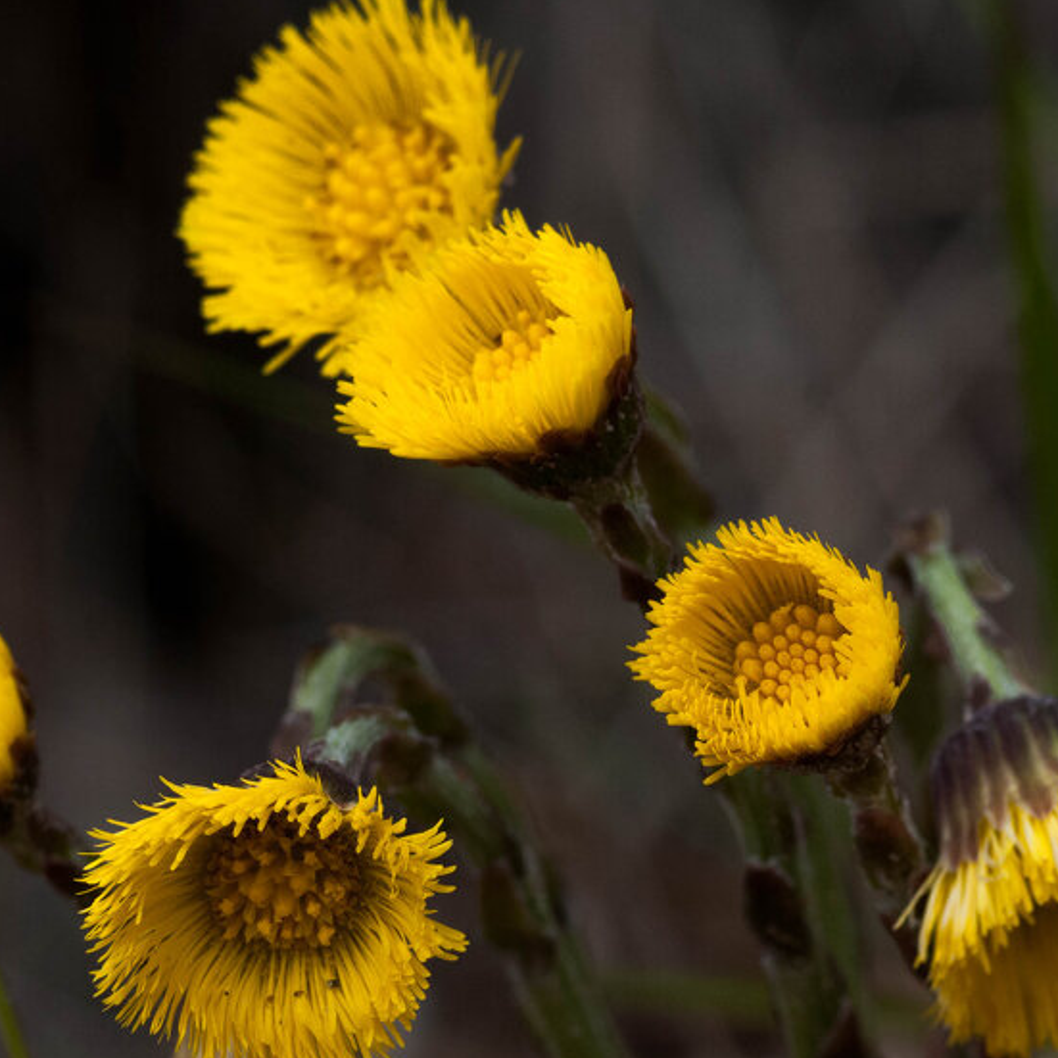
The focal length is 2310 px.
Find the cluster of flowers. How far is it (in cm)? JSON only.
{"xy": [348, 888], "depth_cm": 13.2}
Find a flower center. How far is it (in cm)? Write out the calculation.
Location: (379, 194)
Opposite edges: (338, 271), (417, 125)
Apparent size = √((417 - 338)² + (271 - 125)²) = 166 px
Physical size ≈ 1.1 cm
Distance = focal length · physical size / apparent size = 2310 · 1.1 / 166 = 15.3 cm
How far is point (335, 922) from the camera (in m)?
0.132
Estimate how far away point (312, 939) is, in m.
0.132
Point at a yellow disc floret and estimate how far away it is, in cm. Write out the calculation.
Location: (269, 926)
Opposite edges: (85, 911), (463, 939)
Apparent size = √((463 - 85)² + (939 - 911)²) = 379 px
Physical size ≈ 2.1 cm
Distance = focal length · physical size / apparent size = 2310 · 2.1 / 379 = 12.8 cm
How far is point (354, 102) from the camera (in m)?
0.154
